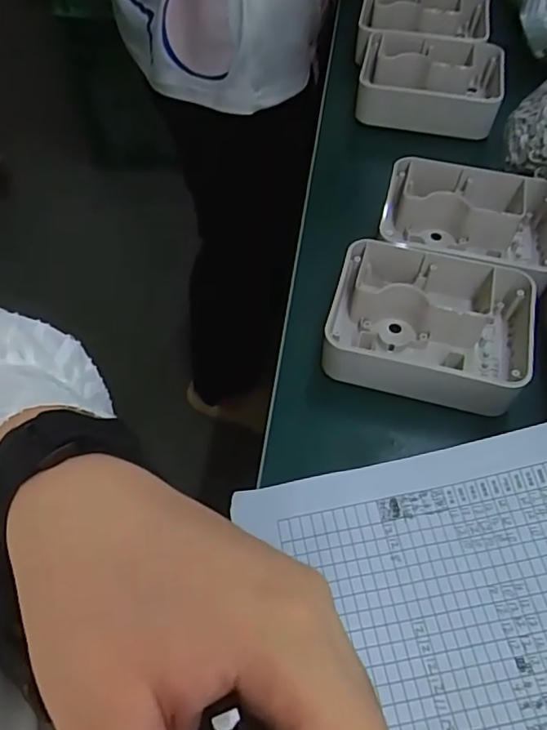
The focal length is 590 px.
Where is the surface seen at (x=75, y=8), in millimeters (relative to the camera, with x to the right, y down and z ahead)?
(-445, -801, 1315)

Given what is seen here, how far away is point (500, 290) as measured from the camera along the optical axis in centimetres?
41.3

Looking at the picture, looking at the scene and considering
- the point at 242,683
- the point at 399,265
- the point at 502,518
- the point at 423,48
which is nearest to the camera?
the point at 242,683

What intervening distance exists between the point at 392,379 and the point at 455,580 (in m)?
0.13

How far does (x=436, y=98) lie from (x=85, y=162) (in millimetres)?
1406

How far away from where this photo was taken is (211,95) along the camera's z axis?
612mm

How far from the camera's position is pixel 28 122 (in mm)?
1643

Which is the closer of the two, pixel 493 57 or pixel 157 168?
pixel 493 57

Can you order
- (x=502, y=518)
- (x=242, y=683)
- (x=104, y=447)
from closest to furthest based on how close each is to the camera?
(x=242, y=683), (x=104, y=447), (x=502, y=518)

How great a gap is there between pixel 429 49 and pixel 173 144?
1.18 m

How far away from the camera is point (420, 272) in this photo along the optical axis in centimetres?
41.5

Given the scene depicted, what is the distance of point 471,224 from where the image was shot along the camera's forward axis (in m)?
0.44

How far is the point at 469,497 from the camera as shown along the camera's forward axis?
0.986 ft

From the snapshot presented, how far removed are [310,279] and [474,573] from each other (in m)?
0.24

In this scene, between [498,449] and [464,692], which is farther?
[498,449]

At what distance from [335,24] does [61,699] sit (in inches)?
27.06

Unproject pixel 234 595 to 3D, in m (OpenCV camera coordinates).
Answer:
(-0.010, 0.060, 0.151)

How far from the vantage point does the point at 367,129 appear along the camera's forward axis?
1.839ft

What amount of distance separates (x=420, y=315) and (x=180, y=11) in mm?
409

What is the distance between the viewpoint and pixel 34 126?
165.0 cm

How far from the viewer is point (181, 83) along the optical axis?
0.62m

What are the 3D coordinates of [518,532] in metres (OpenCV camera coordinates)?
(0.121, 0.083, 0.290)

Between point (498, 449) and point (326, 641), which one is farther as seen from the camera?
point (498, 449)
